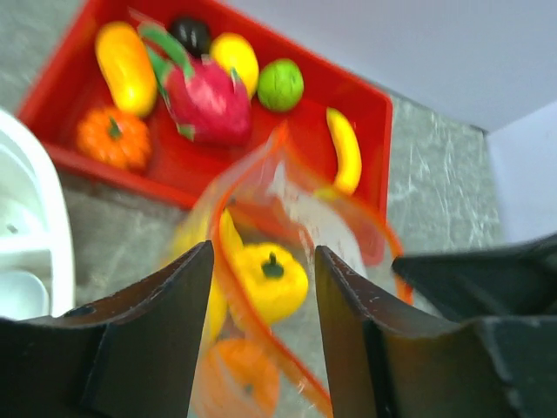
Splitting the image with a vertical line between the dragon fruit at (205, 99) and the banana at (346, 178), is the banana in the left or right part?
Right
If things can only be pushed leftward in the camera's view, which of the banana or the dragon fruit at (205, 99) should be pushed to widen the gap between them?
The dragon fruit
